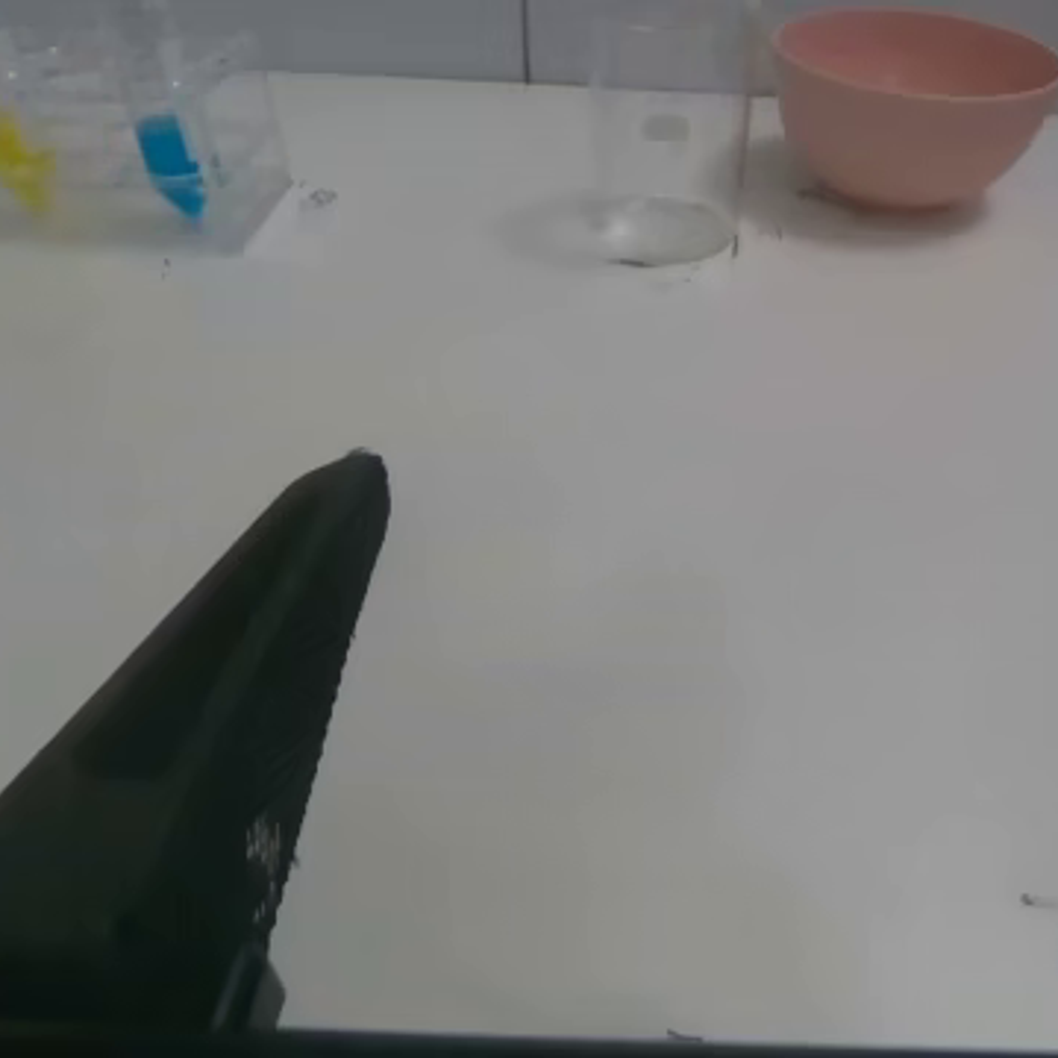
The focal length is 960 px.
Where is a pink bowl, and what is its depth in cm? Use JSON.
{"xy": [924, 119], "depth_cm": 43.3}
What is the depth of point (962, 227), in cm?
49.8
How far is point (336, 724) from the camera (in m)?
0.26
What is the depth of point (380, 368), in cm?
38.1
